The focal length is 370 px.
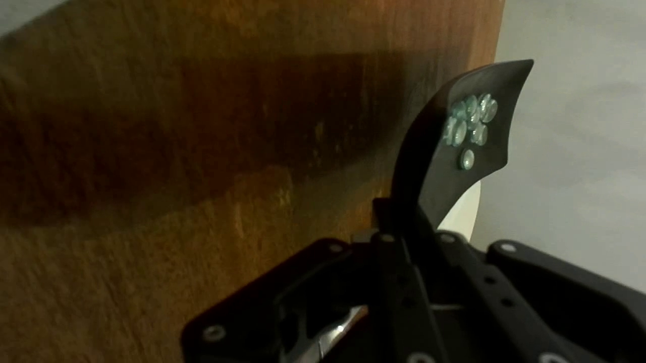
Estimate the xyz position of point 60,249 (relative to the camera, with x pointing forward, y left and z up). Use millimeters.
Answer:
(117, 83, -21)

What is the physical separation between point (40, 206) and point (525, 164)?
2036 millimetres

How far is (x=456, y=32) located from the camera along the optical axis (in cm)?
32.7

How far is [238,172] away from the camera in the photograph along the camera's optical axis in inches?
6.59

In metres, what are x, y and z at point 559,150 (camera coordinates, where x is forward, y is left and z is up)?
(1.698, -1.073, 0.148)

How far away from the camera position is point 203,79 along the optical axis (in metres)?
0.139

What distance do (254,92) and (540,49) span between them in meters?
1.749

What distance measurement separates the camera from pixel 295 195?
0.207 meters

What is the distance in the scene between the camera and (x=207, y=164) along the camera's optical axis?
0.152 meters

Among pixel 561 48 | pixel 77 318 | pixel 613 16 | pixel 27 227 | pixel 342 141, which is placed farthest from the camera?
pixel 561 48

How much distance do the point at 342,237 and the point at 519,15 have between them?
1.669 meters

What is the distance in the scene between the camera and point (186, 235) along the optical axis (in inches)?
6.08

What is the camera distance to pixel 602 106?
4.931 feet

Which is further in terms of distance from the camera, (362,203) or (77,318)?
(362,203)

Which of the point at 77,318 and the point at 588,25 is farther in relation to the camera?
the point at 588,25

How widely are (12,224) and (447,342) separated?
12.0 cm

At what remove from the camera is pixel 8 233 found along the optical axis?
104 millimetres
